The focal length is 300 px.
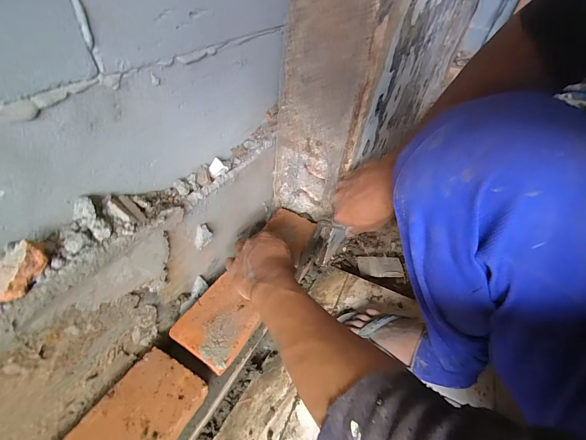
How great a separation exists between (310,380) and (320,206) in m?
0.368

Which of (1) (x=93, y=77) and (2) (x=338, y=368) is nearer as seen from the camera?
(2) (x=338, y=368)

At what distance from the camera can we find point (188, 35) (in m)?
0.304

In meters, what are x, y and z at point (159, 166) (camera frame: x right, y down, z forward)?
(-0.158, -0.063, 0.350)

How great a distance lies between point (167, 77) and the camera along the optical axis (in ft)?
1.007

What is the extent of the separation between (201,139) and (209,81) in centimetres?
7.3

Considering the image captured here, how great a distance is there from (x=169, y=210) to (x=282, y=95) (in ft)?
0.816

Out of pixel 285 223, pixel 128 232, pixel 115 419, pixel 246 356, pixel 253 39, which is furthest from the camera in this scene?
pixel 285 223

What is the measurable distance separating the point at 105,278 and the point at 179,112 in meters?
0.195

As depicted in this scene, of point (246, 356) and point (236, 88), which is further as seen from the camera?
point (246, 356)

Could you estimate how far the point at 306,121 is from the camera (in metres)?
0.466

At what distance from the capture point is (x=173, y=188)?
0.369m

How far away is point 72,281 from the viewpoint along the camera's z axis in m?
0.251

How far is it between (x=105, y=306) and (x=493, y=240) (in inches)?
14.29

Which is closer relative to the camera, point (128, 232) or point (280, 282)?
point (128, 232)

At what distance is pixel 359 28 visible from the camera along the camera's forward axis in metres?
0.357

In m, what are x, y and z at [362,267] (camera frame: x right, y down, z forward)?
(0.166, 0.112, 0.704)

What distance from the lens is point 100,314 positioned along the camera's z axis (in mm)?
308

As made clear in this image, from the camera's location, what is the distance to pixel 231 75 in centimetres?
39.2

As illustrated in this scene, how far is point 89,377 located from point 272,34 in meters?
0.499

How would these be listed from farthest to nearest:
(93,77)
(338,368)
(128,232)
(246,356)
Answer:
(246,356)
(128,232)
(93,77)
(338,368)

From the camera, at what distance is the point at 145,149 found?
32.2cm

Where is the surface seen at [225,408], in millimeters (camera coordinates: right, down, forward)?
(-105, 291, 459)
